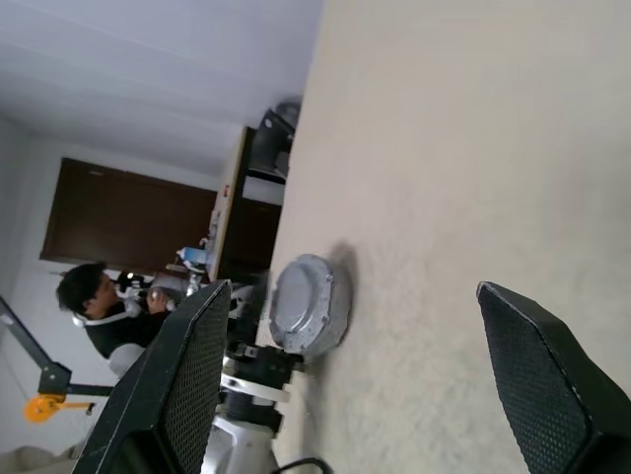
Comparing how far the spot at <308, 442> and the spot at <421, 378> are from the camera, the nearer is the spot at <421, 378>.
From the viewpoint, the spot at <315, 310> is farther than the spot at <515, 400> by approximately eleven inches.
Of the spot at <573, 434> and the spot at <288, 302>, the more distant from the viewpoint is the spot at <288, 302>.
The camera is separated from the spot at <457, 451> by eight inches.
